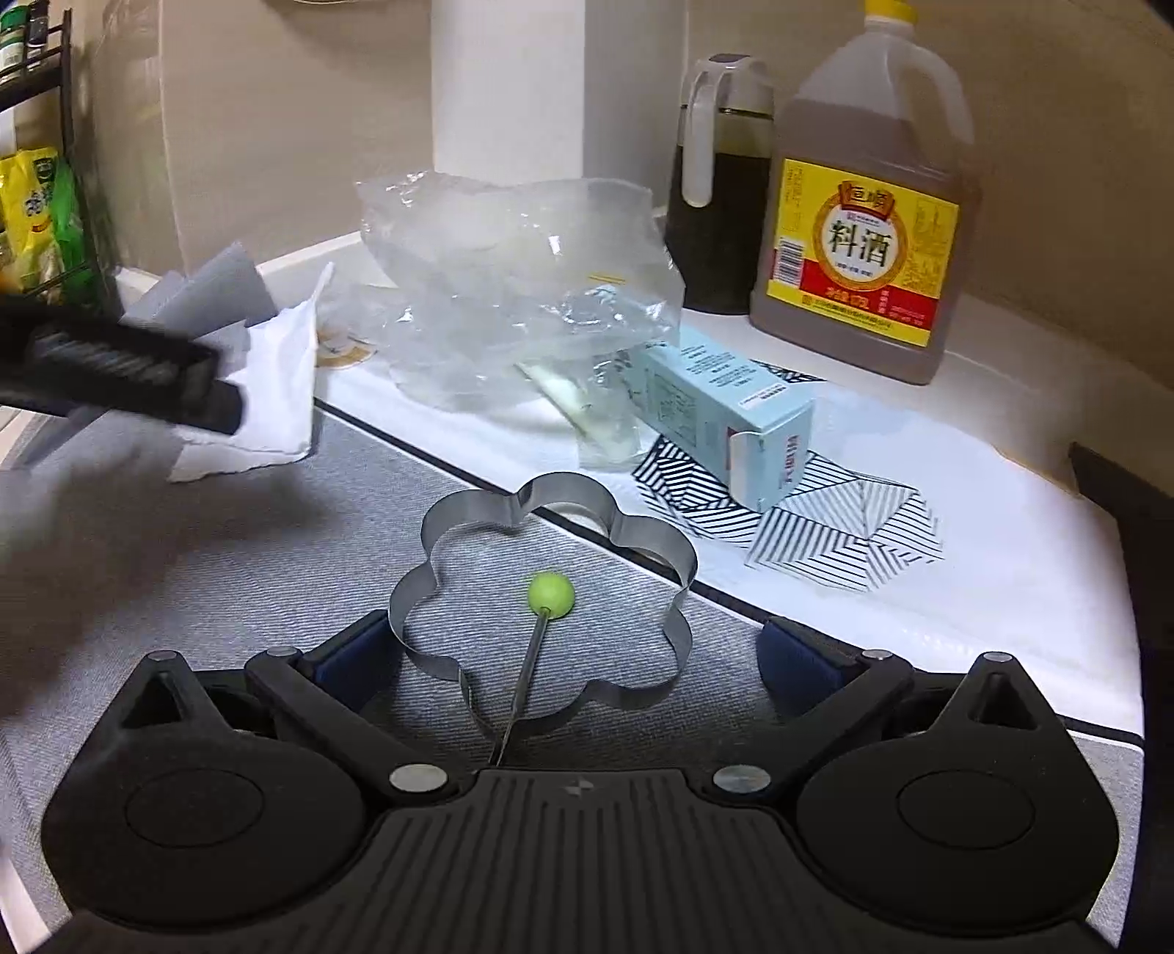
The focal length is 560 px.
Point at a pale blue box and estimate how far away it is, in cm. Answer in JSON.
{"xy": [743, 422], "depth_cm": 17.9}
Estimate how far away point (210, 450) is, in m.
0.22
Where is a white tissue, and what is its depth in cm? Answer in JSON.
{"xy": [275, 379], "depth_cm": 27.2}
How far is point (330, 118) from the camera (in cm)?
31.6
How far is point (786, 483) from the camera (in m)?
0.19
